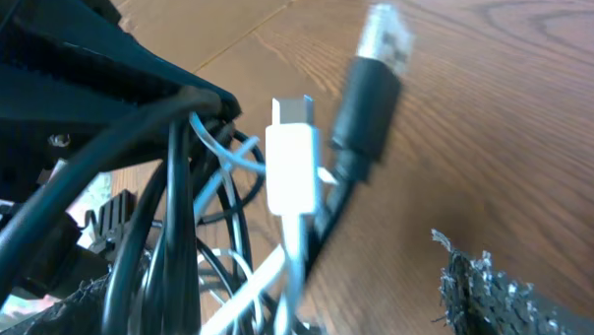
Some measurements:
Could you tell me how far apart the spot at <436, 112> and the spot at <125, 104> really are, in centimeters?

36.1 centimeters

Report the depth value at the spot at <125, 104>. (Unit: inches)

4.3 inches

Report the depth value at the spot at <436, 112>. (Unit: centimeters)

38.6 centimeters

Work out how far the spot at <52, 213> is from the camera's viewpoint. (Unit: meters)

0.064 meters

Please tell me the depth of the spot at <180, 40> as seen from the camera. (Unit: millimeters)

812 millimeters

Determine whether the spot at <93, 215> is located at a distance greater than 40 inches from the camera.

no

